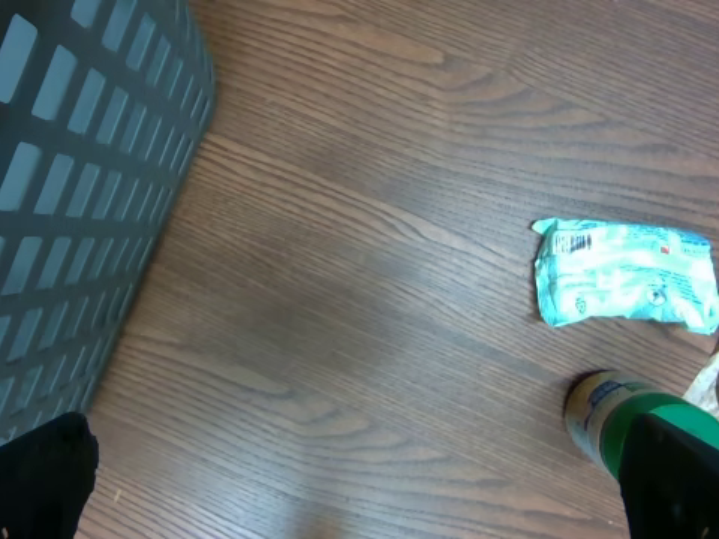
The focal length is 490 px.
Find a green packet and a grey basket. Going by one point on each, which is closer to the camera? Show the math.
Green packet: pixel (617, 268), depth ≈ 33.8 cm
Grey basket: pixel (8, 226), depth ≈ 18.0 cm
Comparison: 18.0 < 33.8
Closer to the camera: grey basket
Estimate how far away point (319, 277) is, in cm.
38.3
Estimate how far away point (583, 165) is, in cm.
36.6
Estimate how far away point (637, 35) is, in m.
0.360
